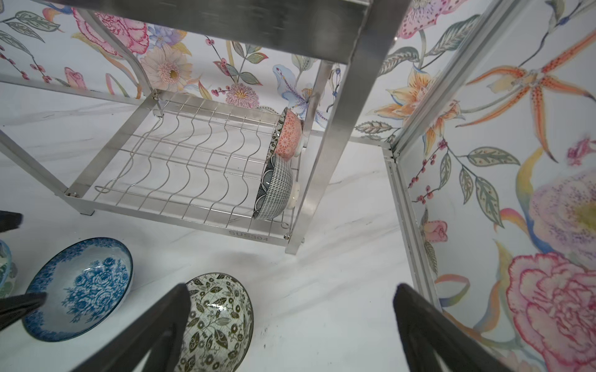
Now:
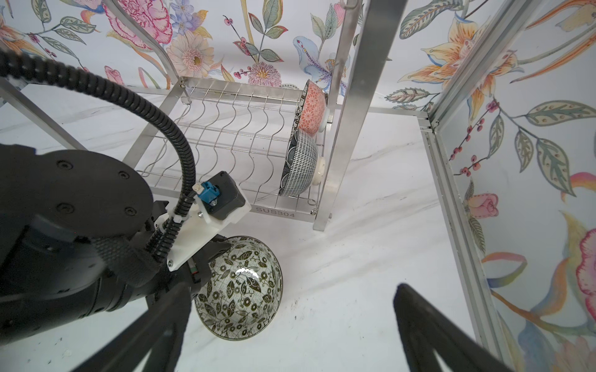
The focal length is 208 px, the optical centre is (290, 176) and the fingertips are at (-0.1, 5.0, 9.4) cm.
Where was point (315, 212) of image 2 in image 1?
[288, 236]
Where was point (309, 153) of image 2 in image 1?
[285, 179]
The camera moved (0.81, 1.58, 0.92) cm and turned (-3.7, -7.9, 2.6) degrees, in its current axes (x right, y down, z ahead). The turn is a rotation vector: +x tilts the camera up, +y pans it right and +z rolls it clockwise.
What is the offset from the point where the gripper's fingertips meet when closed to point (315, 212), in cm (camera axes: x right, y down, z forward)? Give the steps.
In image 1: (288, 236)
Lens distortion: small, but non-square pixels can throw off triangulation
Estimated depth: about 33.6 cm
Right of the camera: about 4.1 cm
Down from the camera: about 5.5 cm
Offset = (right, down, depth) - fingertips = (4.1, 5.5, 33.6) - (-0.1, 5.0, 9.4) = (4.2, 0.5, 24.2) cm
Would closing now pinch that exact spot? no
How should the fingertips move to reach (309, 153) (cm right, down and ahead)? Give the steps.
In image 1: (285, 179)
Lens distortion: small, but non-square pixels can throw off triangulation
Estimated depth: about 31.5 cm
Right of the camera: about 2.9 cm
Down from the camera: about -3.2 cm
Offset = (right, down, depth) - fingertips = (2.9, -3.2, 31.5) - (-0.1, 5.0, 9.4) = (3.0, -8.2, 22.1) cm
Would closing now pinch that exact spot? no
